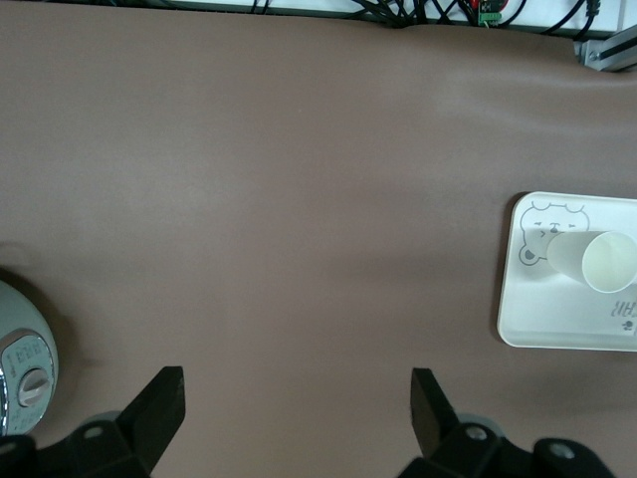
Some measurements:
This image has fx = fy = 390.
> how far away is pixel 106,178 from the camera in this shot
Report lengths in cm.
49.0 centimeters or so.
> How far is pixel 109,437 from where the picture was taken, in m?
0.106 meters from the camera.
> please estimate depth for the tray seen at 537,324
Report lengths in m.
About 0.555 meters.
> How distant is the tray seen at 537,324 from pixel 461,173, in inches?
9.7 inches
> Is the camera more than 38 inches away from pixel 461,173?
Nope.
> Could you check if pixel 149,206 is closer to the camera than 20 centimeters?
Nope.
